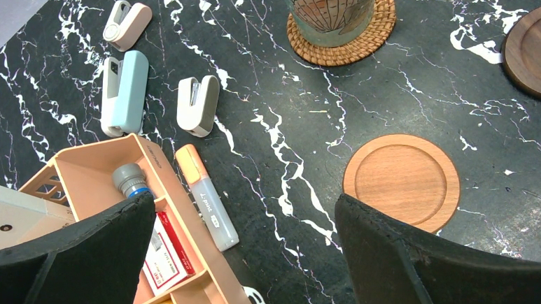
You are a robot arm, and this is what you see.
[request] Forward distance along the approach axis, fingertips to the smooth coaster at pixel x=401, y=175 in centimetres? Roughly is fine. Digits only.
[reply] 7
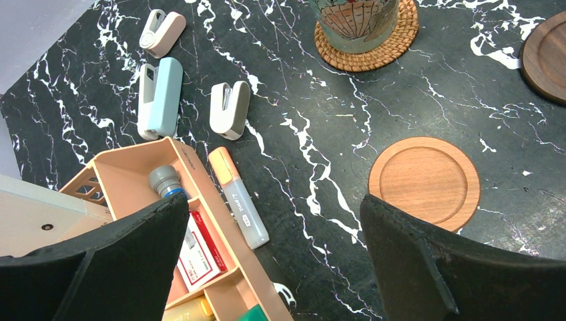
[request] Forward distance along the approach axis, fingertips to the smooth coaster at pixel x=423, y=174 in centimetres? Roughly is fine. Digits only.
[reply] 7
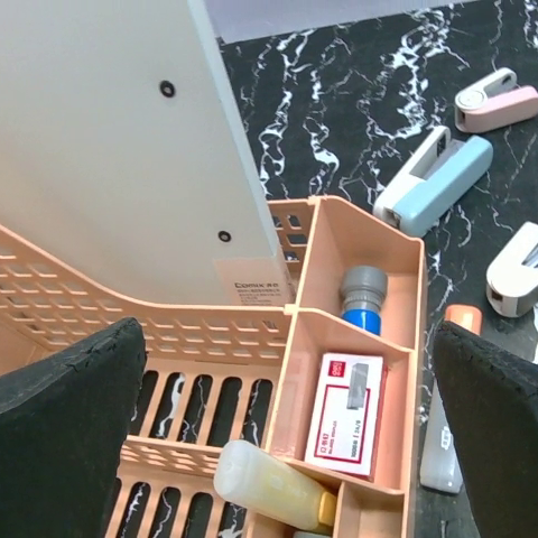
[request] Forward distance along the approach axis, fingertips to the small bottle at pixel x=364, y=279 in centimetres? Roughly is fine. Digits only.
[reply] 13
